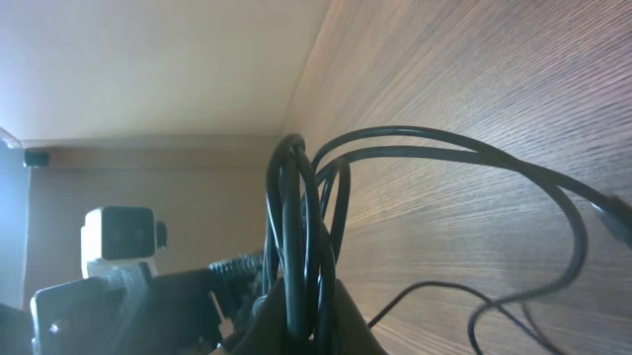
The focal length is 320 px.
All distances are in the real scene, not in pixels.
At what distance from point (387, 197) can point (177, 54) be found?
21.06 inches

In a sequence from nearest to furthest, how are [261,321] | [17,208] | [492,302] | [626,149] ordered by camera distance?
1. [261,321]
2. [626,149]
3. [492,302]
4. [17,208]

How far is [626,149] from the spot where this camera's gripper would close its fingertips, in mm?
178

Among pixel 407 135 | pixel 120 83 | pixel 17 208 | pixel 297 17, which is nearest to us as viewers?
pixel 407 135

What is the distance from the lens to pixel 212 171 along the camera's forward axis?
41.21 inches

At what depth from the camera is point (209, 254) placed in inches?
38.50

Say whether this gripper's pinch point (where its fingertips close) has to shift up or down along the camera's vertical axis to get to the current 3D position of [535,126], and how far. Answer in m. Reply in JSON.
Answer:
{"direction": "up", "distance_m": 0.067}

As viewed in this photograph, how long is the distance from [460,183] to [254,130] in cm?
84.2

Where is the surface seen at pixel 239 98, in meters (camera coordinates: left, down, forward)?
(0.194, -0.209, 0.848)

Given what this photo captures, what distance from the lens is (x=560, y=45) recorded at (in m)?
0.19

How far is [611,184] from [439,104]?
15.1 cm

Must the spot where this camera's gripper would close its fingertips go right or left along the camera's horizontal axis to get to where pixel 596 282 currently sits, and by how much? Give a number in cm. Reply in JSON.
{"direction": "right", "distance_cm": 15.7}

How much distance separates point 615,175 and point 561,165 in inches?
1.10

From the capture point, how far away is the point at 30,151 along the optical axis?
0.95m

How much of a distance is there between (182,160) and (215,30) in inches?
21.31

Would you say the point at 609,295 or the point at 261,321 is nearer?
the point at 261,321

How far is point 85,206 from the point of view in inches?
37.29

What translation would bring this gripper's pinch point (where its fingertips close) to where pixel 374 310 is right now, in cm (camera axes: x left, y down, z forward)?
(-8.7, 15.2, 35.1)

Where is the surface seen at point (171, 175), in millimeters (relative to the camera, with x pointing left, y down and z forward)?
(450, -6, 1017)

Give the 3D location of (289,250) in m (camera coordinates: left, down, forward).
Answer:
(0.006, 0.018, 0.079)

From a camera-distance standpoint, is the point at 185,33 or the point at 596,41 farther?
the point at 185,33

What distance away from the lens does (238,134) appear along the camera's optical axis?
1057mm

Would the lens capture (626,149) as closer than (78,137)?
Yes

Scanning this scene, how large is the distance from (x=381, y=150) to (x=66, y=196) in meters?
0.99

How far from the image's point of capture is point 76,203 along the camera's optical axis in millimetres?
945

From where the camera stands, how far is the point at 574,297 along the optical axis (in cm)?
18.7

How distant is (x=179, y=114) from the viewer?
89.1 centimetres
